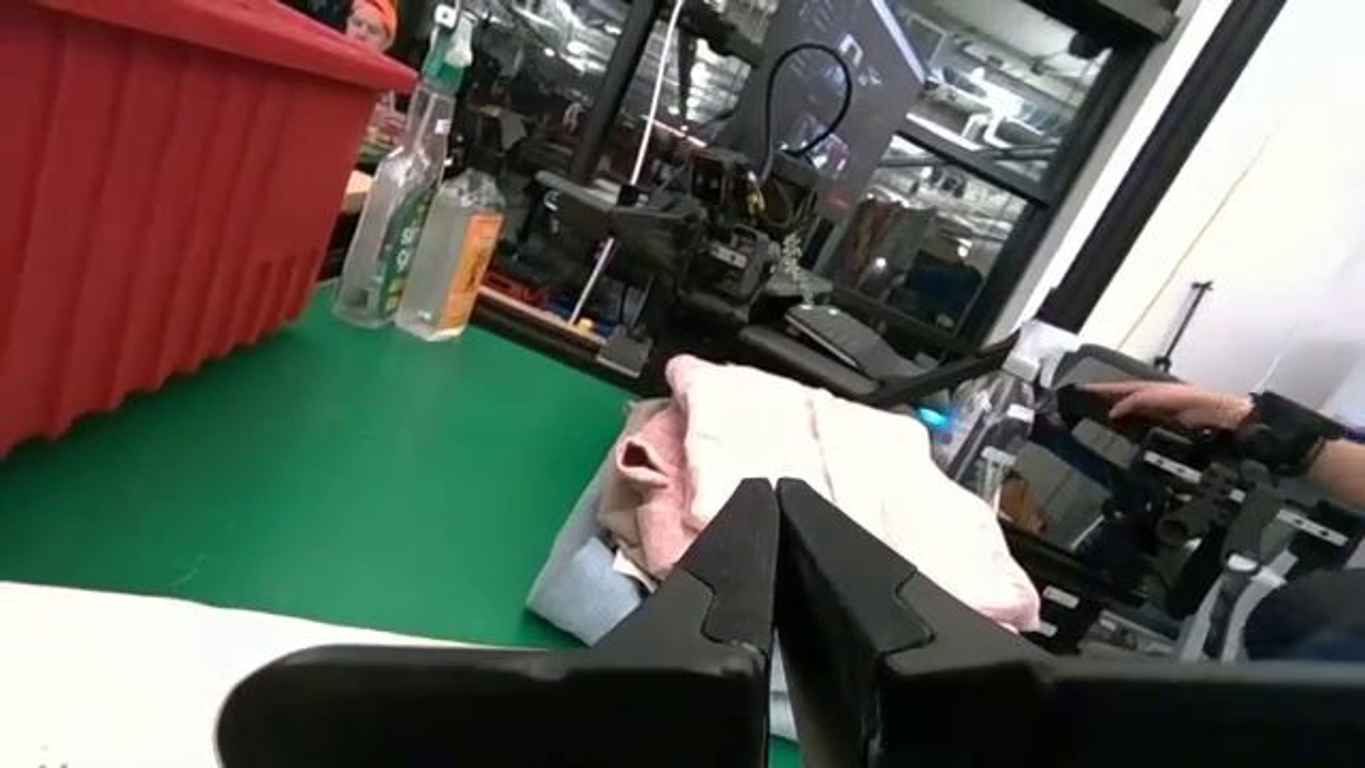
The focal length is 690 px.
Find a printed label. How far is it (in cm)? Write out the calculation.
Position in the image: (480, 237)
Opposite edges: (451, 328), (489, 216)
Size in pixels = √((489 - 451)² + (328 - 216)²) = 118 px
Real size ≈ 11.4 cm
Distance = focal length × real size / size in pixels = 690 × 11.4 / 118 = 66.7 cm
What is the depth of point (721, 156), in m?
0.62
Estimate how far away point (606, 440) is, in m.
0.62
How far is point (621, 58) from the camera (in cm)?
117.1
